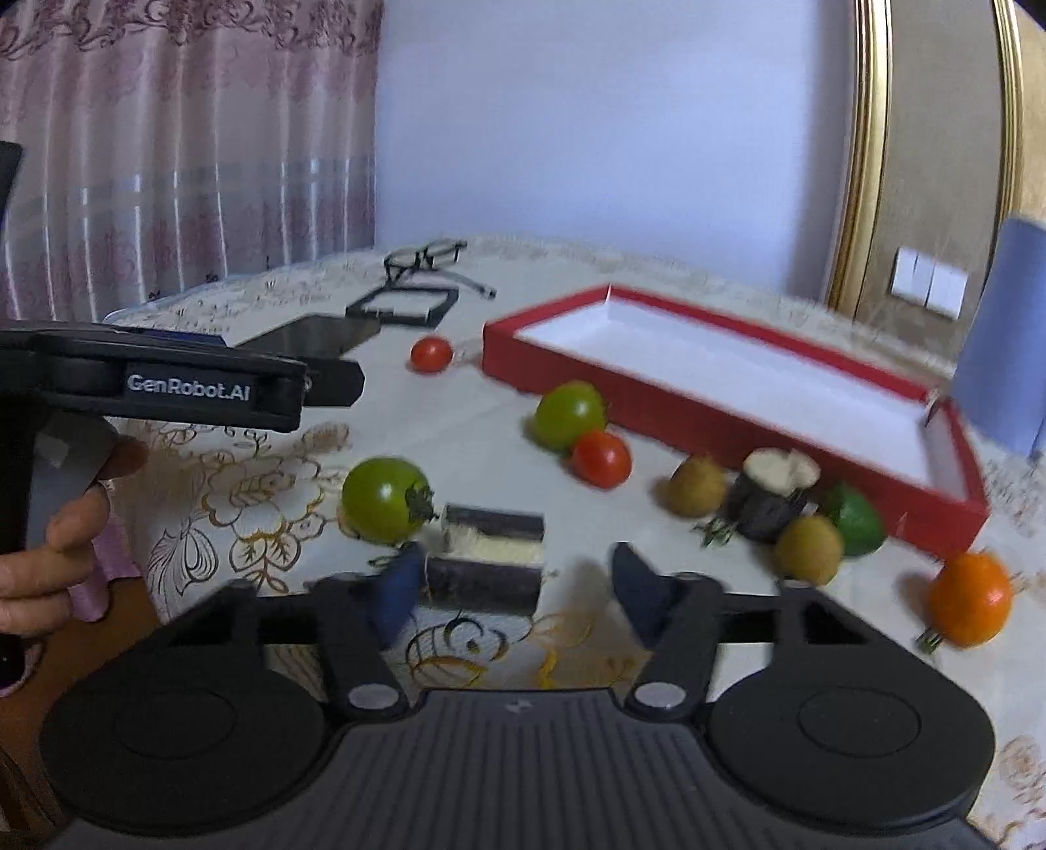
Left/right direction to push the green tomato at x=386, y=497 to the red tray at x=695, y=379: right.
Along the camera's depth axis, the red tray at x=695, y=379 relative to the green tomato at x=386, y=497 is farther.
